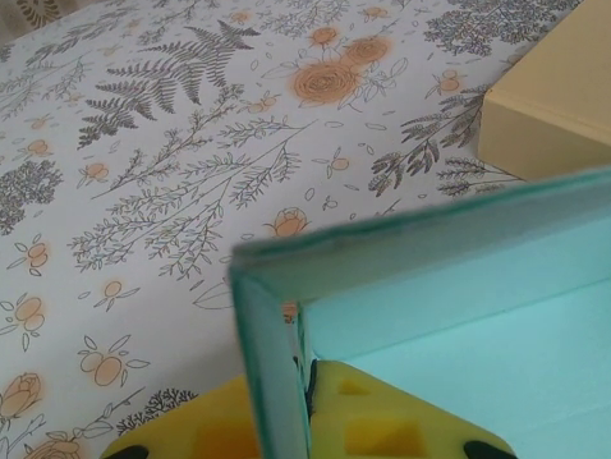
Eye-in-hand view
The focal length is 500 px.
Determine whether pixel (375, 154) is positioned farther from the camera than pixel (109, 303). Yes or no?
Answer:
Yes
I need to know: is pixel (193, 357) over 6 inches from the camera? Yes or no?
Answer:
Yes
Measured from the camera, is pixel (96, 390) farther than pixel (308, 92)? Yes or no?
Answer:
No
Say the depth of pixel (494, 388). Roughly is fine. Don't use digits.
Answer:
Seven inches
the depth at pixel (586, 131)? Roughly is fine. Don't use digits.
Answer:
Eight inches
